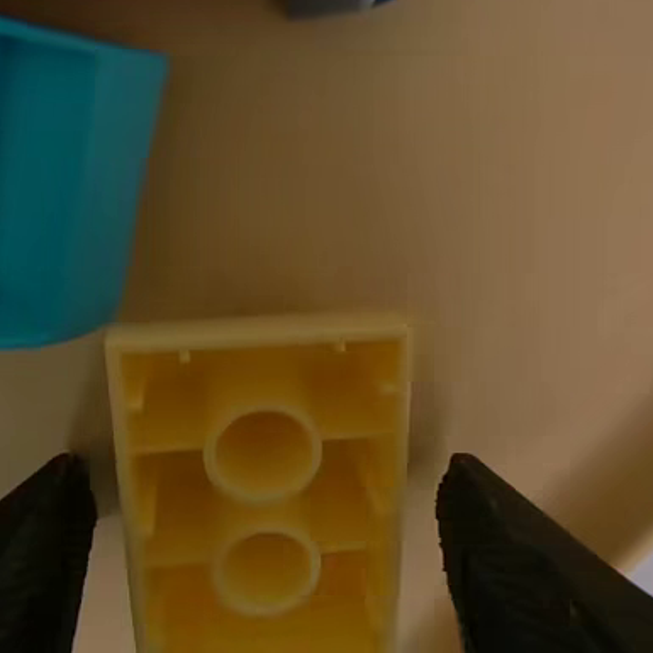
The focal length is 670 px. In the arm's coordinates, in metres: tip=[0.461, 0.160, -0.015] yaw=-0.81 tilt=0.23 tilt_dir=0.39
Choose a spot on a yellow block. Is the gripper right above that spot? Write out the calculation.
Yellow block: pixel (265, 501)
Going straight down, the gripper lands at: (262, 492)
Offset right in the picture: about -0.001 m
Offset up in the picture: about 0.009 m
Picture right, in the arm's axes = (cos(yaw), sin(yaw)) = (cos(-0.81), sin(-0.81)) = (0.689, -0.724)
Picture up, in the arm's axes = (-sin(yaw), cos(yaw)) = (0.724, 0.689)
Move = offset right * picture right + offset up * picture up = -0.001 * (0.689, -0.724) + 0.009 * (0.724, 0.689) = (0.006, 0.007) m
Target = tip + move = (0.461, 0.160) + (0.006, 0.007) = (0.467, 0.167) m
Length of the move = sqrt(0.006^2 + 0.007^2) = 0.009 m
Lined up (within 0.02 m)? 0.009 < 0.02, so yes
